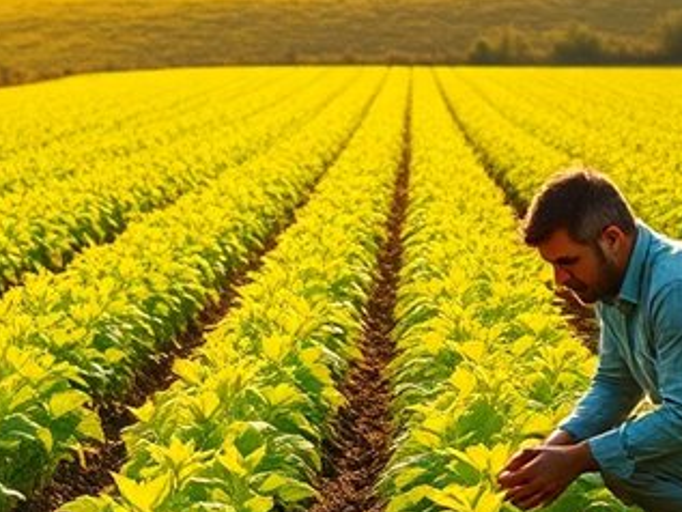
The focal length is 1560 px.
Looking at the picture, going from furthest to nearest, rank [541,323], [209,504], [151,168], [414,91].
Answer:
[414,91]
[151,168]
[541,323]
[209,504]

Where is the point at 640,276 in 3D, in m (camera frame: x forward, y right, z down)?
(7.33, 1.33, 0.10)

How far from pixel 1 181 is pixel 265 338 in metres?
15.7

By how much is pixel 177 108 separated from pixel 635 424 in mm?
38406

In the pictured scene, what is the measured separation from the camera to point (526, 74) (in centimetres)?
7124

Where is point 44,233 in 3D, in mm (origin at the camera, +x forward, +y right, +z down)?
(19371, -3725, -301)

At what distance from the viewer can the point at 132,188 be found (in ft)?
78.7

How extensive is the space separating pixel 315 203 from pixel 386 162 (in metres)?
7.66

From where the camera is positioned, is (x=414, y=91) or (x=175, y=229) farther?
(x=414, y=91)

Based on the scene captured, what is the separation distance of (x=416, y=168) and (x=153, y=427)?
19106 mm

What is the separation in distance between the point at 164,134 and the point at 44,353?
2523cm

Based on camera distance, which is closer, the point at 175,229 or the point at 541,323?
the point at 541,323

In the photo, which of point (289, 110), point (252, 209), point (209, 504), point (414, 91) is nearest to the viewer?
point (209, 504)

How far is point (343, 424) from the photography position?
12.1 m

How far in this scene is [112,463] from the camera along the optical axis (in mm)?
10868

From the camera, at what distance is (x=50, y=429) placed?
9343 mm

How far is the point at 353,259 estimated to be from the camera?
16.7 m

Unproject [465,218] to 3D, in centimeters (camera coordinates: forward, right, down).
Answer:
(1923, 146, -44)

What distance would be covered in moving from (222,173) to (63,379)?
18037mm

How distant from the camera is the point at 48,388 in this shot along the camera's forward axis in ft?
30.9

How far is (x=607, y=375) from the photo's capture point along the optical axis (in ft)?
25.7

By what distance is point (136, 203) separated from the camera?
75.8 feet

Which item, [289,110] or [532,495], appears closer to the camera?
[532,495]
